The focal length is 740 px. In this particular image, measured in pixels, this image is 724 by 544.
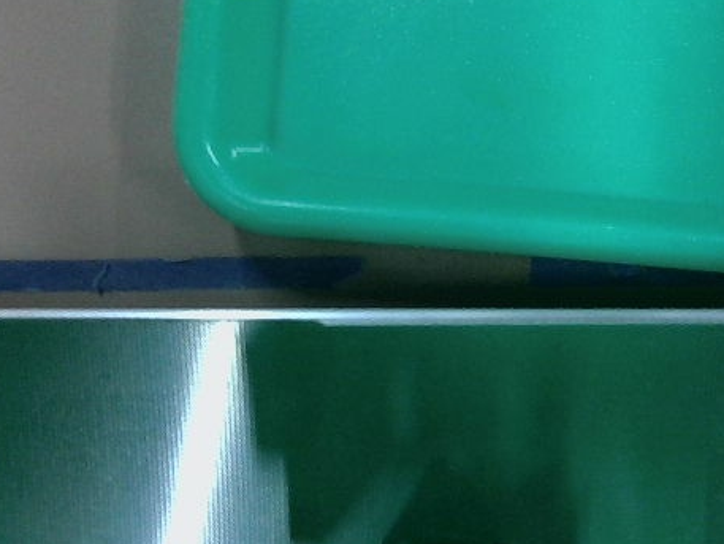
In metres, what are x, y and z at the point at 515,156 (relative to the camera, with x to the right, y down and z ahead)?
(0.046, -0.035, 0.222)

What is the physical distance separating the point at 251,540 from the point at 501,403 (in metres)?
0.063

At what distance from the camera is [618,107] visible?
219mm

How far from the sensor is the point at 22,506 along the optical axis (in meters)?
0.166

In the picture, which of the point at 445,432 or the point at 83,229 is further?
the point at 83,229

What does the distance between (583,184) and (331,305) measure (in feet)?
0.278

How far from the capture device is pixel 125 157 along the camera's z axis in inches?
9.30

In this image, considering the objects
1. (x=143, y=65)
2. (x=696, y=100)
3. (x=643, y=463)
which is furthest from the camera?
(x=143, y=65)

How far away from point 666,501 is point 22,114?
215 millimetres

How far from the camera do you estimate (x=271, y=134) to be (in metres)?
0.227

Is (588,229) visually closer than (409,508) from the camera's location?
No

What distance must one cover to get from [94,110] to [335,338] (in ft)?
0.415

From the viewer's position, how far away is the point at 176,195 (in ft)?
0.769

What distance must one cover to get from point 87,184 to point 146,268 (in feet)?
0.104

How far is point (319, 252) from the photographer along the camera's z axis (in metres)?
0.229

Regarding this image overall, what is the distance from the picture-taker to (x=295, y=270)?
23.0 cm

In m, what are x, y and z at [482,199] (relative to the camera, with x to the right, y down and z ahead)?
(0.035, -0.021, 0.212)

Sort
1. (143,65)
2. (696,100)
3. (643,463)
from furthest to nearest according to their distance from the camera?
1. (143,65)
2. (696,100)
3. (643,463)

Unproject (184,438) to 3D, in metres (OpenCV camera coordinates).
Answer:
(-0.039, 0.037, 0.163)

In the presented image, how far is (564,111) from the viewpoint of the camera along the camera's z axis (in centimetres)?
22.0

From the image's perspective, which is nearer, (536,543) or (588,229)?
(536,543)

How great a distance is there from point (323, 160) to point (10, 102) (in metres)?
0.100

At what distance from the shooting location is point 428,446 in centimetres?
15.8
